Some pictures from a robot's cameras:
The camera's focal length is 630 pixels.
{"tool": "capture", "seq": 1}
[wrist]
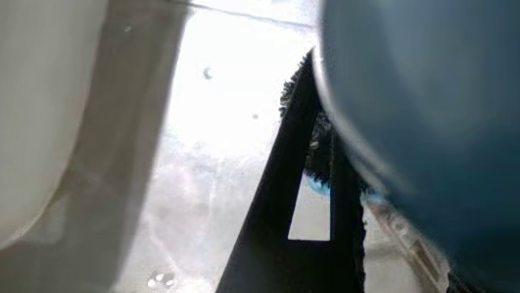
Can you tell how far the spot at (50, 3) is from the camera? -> Approximately 586 millimeters
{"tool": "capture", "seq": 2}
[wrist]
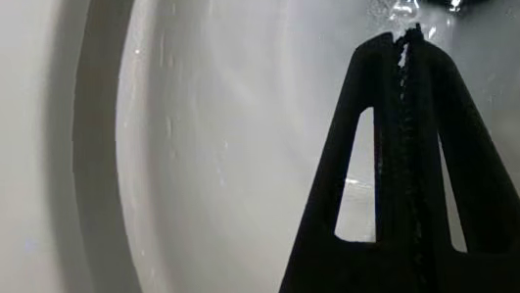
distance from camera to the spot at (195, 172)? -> Approximately 402 millimeters
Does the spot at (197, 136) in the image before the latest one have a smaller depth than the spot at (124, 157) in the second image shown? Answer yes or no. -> No
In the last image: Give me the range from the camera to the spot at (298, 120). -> Approximately 423 millimeters
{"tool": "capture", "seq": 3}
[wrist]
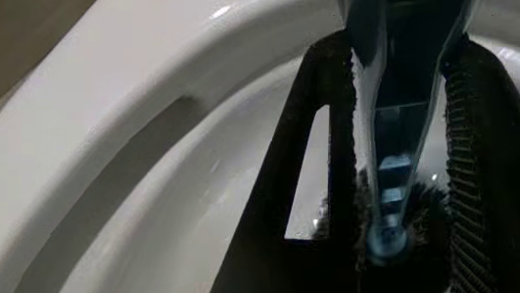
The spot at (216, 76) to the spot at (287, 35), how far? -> Approximately 40 millimeters
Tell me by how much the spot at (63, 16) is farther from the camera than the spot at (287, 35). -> Approximately 456 millimeters
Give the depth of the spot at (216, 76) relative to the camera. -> Approximately 304 millimeters
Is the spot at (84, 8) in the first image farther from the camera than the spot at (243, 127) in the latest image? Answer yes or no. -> Yes
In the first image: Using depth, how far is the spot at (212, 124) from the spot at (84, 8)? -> Approximately 176 millimeters
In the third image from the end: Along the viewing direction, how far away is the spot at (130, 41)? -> Approximately 695 millimeters
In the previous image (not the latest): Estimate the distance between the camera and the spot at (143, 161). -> Approximately 380 millimeters
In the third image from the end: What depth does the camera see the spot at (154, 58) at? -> Approximately 694 millimeters
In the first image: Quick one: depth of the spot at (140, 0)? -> Approximately 690 millimeters
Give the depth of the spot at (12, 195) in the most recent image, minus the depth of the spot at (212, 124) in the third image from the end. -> -421 millimeters
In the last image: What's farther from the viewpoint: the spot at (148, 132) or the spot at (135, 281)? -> The spot at (135, 281)
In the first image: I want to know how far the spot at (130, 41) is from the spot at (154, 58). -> Approximately 31 millimeters
